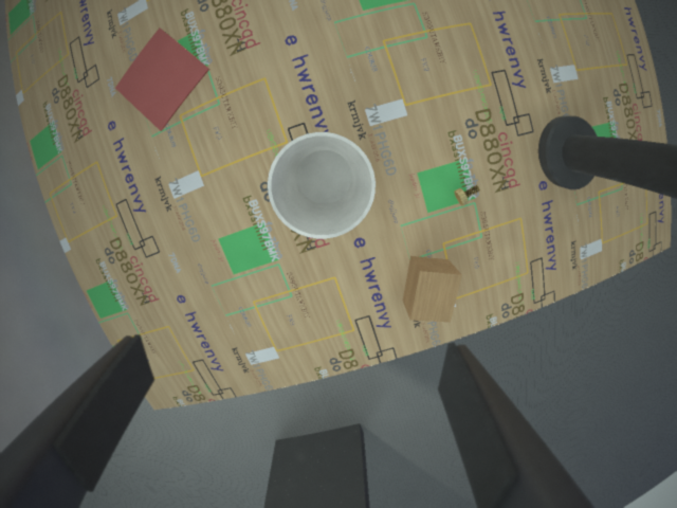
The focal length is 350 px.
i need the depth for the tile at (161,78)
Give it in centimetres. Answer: approximately 32.2 centimeters
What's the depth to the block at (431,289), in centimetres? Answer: approximately 35.4 centimeters
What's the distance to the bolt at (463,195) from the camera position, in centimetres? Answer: approximately 35.3 centimeters
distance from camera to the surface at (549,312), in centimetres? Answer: approximately 143.6 centimeters
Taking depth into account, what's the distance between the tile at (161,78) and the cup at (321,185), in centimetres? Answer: approximately 22.3 centimeters
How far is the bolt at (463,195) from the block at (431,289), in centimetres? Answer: approximately 10.7 centimeters
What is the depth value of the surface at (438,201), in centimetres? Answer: approximately 37.3 centimeters
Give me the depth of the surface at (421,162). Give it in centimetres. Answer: approximately 36.0 centimeters
